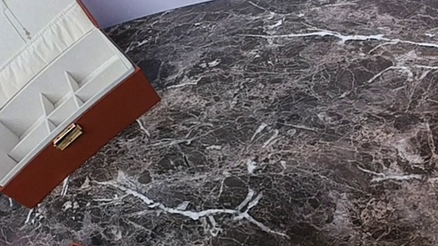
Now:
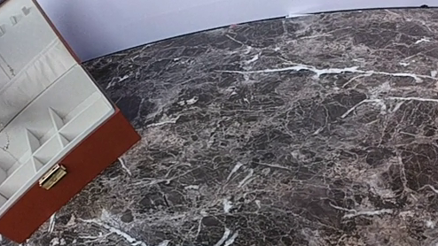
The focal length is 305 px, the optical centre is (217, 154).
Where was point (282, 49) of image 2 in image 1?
[306, 15]
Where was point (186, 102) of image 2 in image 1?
[208, 64]
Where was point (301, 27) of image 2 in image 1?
out of view
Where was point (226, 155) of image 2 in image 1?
[250, 115]
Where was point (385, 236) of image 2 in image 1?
[414, 202]
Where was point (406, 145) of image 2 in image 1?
[434, 112]
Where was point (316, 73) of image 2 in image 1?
[342, 39]
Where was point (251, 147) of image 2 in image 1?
[276, 108]
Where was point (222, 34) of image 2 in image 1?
[245, 1]
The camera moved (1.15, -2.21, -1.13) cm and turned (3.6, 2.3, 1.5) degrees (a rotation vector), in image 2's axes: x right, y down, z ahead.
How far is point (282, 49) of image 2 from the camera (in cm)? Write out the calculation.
Same point in image 1: (306, 15)
Lens distortion: too large to triangulate
Depth by eye ≈ 41.1 cm
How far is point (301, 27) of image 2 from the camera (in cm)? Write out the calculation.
Same point in image 1: out of view, so can't triangulate
Depth by eye ≈ 42.8 cm
